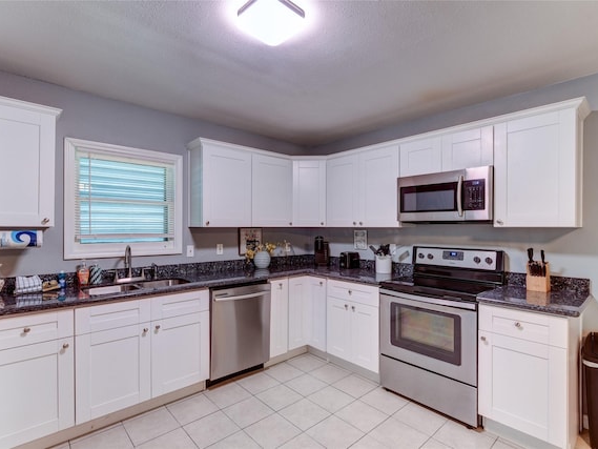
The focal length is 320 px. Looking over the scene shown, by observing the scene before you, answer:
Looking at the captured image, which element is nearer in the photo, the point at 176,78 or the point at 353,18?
the point at 353,18

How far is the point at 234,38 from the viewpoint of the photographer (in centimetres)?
188

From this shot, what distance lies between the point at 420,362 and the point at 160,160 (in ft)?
9.62

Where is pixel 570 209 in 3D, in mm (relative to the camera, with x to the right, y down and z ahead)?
(1814, -98, 2181)

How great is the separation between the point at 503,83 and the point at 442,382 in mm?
2318

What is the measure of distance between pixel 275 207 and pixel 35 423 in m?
2.60

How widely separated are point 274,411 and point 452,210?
7.03 ft

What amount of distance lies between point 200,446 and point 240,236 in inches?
81.3

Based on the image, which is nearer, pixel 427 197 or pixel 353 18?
pixel 353 18

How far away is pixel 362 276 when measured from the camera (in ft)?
10.4

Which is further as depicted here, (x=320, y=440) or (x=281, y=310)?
(x=281, y=310)

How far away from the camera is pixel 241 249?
3.68 m

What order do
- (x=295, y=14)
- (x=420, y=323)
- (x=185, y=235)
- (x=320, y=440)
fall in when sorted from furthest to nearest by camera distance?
(x=185, y=235), (x=420, y=323), (x=320, y=440), (x=295, y=14)

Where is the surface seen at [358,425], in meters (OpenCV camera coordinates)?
(0.43, 1.45, 2.32)

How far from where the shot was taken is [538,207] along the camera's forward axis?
90.9 inches

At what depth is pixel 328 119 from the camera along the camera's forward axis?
336 centimetres

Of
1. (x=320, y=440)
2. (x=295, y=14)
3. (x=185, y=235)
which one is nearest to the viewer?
(x=295, y=14)

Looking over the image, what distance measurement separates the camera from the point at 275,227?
376 centimetres

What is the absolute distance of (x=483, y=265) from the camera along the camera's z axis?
2772 mm

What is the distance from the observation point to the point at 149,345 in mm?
2426

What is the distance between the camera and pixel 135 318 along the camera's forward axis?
7.71 ft

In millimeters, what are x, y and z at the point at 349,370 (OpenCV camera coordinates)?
(495, 1441, 3172)

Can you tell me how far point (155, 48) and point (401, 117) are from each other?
2.32 m
